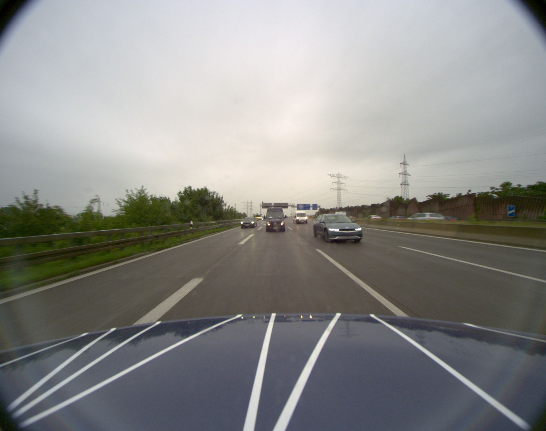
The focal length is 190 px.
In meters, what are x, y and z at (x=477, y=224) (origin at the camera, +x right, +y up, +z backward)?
(11.45, -0.35, -10.80)

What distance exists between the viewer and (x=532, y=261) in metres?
6.10

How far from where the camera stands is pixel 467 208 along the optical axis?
3149 centimetres

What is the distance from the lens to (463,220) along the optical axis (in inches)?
639

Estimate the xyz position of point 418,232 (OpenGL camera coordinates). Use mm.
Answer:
(10466, -1093, -13876)

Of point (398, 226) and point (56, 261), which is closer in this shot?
point (56, 261)

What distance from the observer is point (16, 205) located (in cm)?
1336

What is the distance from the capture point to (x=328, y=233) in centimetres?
1210

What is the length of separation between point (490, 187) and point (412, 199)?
46.3 feet

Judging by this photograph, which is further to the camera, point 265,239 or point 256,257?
point 265,239

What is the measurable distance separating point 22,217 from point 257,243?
15652 millimetres

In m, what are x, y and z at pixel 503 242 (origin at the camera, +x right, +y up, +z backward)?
(10.44, -1.15, -8.74)

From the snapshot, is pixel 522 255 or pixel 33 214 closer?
pixel 522 255

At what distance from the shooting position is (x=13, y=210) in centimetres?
1292

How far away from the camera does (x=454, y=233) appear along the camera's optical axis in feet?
36.9

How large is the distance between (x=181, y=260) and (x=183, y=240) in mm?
4866

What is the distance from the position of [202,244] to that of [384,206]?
56906mm

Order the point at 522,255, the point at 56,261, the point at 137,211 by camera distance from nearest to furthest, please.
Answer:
1. the point at 56,261
2. the point at 522,255
3. the point at 137,211

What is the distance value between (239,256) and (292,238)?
21.1 ft

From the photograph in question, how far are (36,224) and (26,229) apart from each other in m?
1.83

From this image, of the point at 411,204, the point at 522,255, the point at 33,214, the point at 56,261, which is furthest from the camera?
the point at 411,204

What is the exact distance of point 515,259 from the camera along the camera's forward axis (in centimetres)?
649

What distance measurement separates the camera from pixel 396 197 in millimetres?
57375
